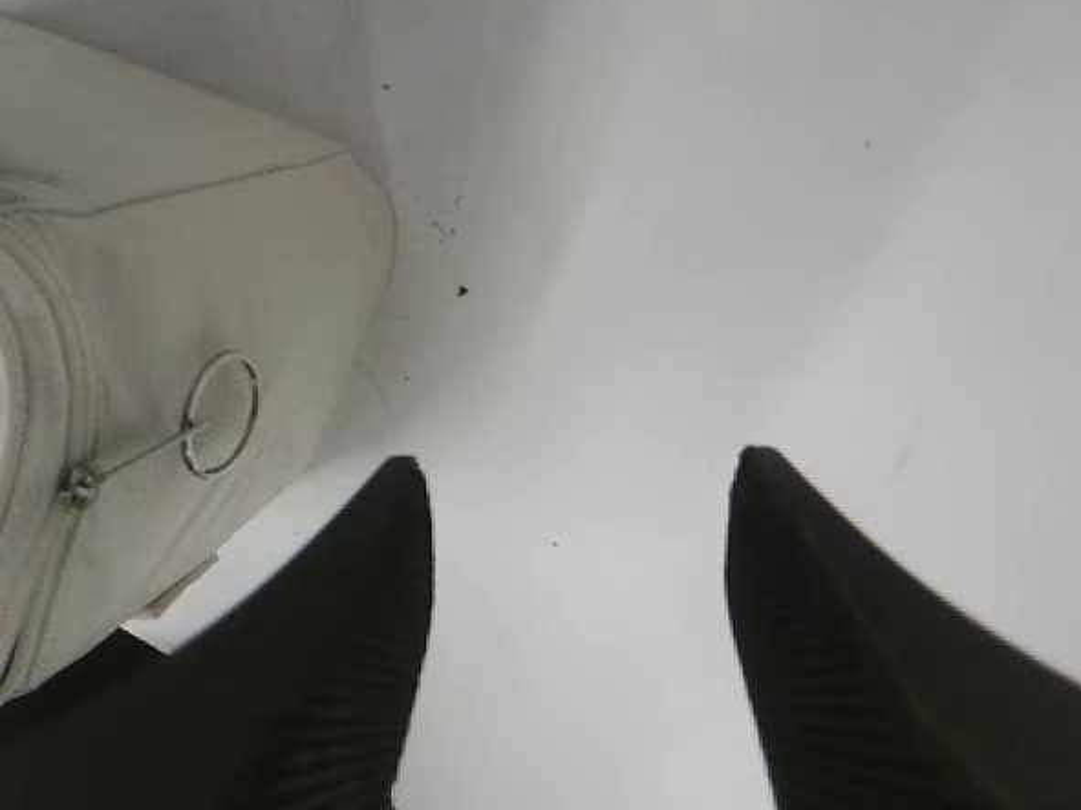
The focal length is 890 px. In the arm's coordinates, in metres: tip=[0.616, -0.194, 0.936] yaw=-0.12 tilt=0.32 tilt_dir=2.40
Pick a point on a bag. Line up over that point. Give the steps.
Bag: pixel (167, 262)
Going straight down, the gripper lands at: (702, 305)
Gap right in the picture ≈ -0.108 m
Gap up in the picture ≈ 0.022 m
Picture right, in the arm's axes = (cos(yaw), sin(yaw)) = (cos(-0.12), sin(-0.12)) = (0.993, -0.120)
Picture up, in the arm's axes = (-sin(yaw), cos(yaw)) = (0.120, 0.993)
Move = gap right × picture right + gap up × picture up = -0.108 × (0.993, -0.120) + 0.022 × (0.120, 0.993) = (-0.105, 0.035) m
New position = tip + move = (0.616, -0.194) + (-0.105, 0.035) = (0.511, -0.159) m
Length of the move = √((-0.105)² + 0.035²) = 0.111 m
Lined up before moving (within 0.02 m)? 0.111 ≥ 0.02, so no
